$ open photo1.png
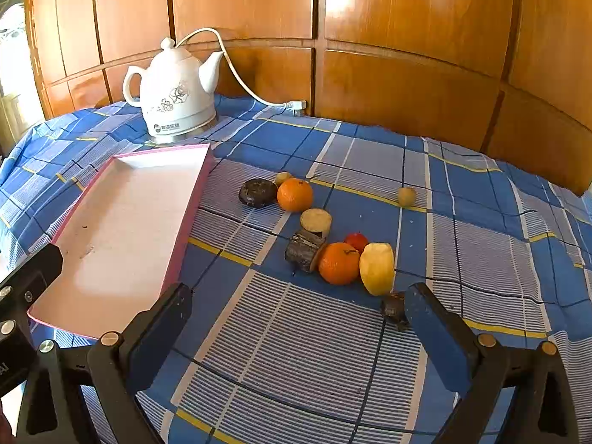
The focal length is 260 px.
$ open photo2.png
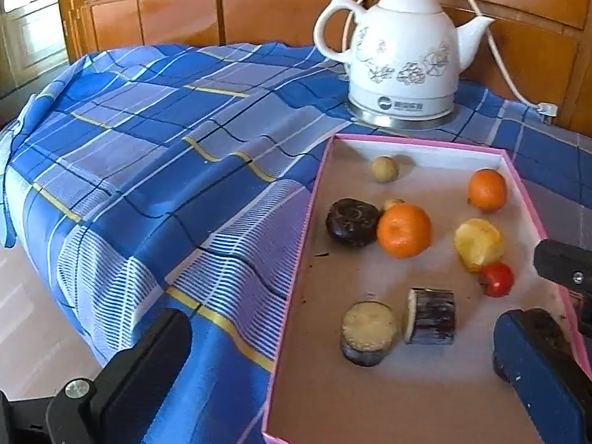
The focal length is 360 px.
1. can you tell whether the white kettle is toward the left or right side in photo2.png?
Right
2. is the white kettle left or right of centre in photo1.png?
Left
